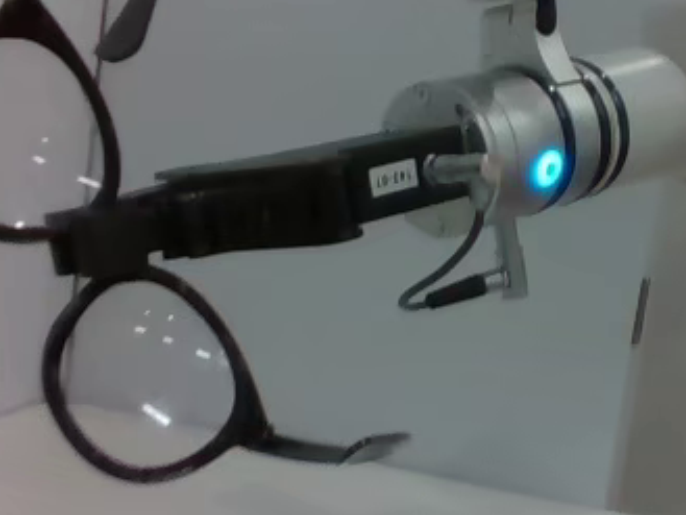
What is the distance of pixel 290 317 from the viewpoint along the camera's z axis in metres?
0.86

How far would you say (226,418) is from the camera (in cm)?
88.5

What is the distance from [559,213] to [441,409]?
0.15 meters

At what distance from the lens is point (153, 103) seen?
869 millimetres

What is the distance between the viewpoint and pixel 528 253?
0.82 metres

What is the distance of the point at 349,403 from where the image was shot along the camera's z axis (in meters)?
0.86

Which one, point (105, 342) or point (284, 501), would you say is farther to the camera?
point (105, 342)

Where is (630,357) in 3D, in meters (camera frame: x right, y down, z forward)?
(0.187, 0.065, 0.815)

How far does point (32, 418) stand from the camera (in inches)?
34.05

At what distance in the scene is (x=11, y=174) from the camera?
79.5cm

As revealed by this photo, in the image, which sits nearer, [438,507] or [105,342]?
[438,507]

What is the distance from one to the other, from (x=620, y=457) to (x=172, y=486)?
29.1 cm

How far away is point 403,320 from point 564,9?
226 mm

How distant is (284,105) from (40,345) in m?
0.23

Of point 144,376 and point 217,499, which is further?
point 144,376

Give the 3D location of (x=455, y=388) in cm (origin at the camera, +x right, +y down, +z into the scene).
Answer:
(7.5, 8.8, 83.9)

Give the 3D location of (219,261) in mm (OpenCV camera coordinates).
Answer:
(-83, 3, 872)

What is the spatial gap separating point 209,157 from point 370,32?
0.14m

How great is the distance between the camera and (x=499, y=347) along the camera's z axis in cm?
82.8

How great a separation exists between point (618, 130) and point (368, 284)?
369 mm

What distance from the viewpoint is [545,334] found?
820mm
